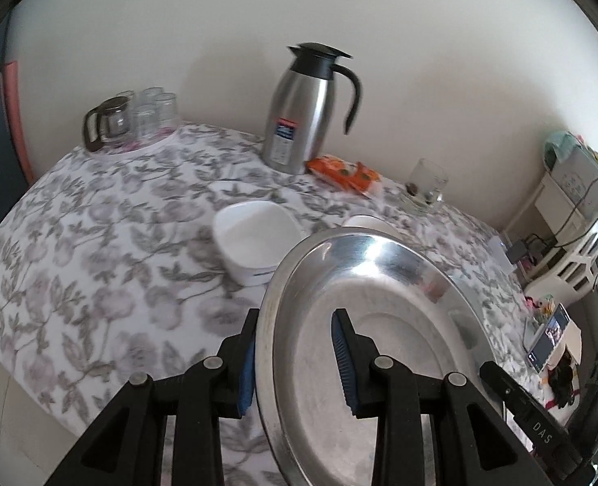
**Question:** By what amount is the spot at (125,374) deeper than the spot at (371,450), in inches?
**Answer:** 3.4 in

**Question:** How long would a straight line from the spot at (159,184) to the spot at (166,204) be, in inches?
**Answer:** 2.6 in

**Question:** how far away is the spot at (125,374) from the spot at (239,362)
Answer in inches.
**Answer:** 9.4 in

